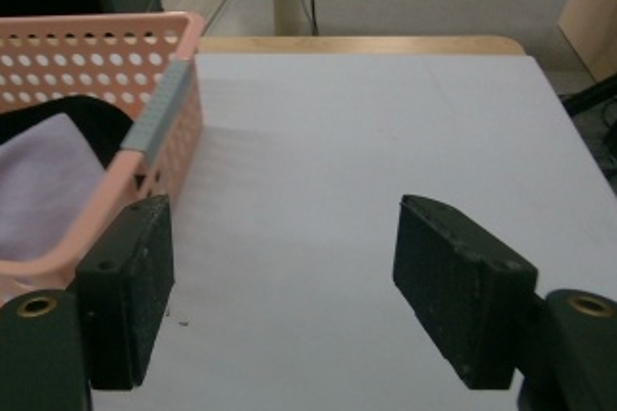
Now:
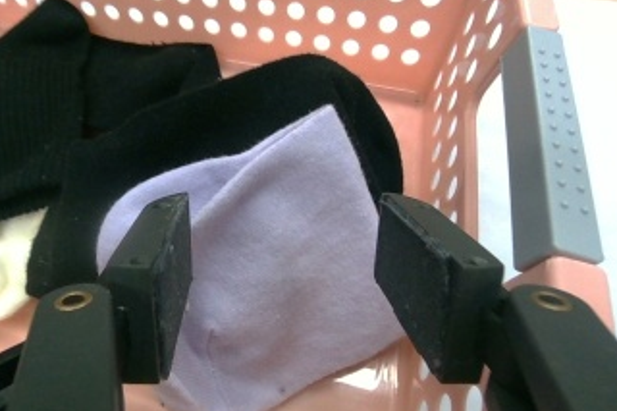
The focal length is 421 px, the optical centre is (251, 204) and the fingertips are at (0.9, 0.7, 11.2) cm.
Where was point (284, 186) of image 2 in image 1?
[34, 157]
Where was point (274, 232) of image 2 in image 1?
[31, 183]
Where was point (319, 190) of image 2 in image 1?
[59, 158]
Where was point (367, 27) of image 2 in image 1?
[130, 83]
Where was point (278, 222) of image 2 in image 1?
[33, 178]
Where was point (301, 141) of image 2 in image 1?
[41, 132]
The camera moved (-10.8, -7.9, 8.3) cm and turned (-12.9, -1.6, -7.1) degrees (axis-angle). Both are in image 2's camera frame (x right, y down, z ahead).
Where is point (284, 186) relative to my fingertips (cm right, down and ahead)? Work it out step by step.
Match in image 1: (34, 157)
Lens distortion: small
With the camera's turn undone = (34, 157) rotated by (12.9, 1.6, 7.1) degrees = (50, 31)
Parallax in x = 50 − 284 = -234 px
Pixels from centre = 50 − 251 = -201 px
Depth = (focal length × move right − pixels from centre × move ahead) ÷ parallax = (421 × (-10.8) − (-201) × 8.3) ÷ (-234) = (-4546.8 − (-1668.3)) ÷ (-234) = -2878.5 ÷ (-234) = 12.3 cm
Right of the camera = (x − centre x) × depth ÷ focal length = (284 − 251) × 12.3 ÷ 421 = 1.0 cm
Down from the camera = (y − centre y) × depth ÷ focal length = (186 − 204) × 12.3 ÷ 421 = -0.5 cm
From the fingertips = (right, down, depth) − fingertips = (1.0, -0.5, 12.3) − (0.9, 0.7, 11.2) = (0.1, -1.2, 1.1) cm
Between the fingers? maybe
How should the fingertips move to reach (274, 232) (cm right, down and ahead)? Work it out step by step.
Match in image 1: (31, 183)
Lens distortion: small
With the camera's turn undone = (31, 183) rotated by (12.9, 1.6, 7.1) degrees = (47, 59)
Parallax in x = 47 − 274 = -227 px
Pixels from centre = 47 − 251 = -204 px
Depth = (focal length × move right − pixels from centre × move ahead) ÷ parallax = (421 × (-10.8) − (-204) × 8.3) ÷ (-227) = (-4546.8 − (-1693.2)) ÷ (-227) = -2853.6 ÷ (-227) = 12.6 cm
Right of the camera = (x − centre x) × depth ÷ focal length = (274 − 251) × 12.6 ÷ 421 = 0.7 cm
Down from the camera = (y − centre y) × depth ÷ focal length = (232 − 204) × 12.6 ÷ 421 = 0.8 cm
From the fingertips = (right, down, depth) − fingertips = (0.7, 0.8, 12.6) − (0.9, 0.7, 11.2) = (-0.2, 0.1, 1.4) cm
Between the fingers? maybe
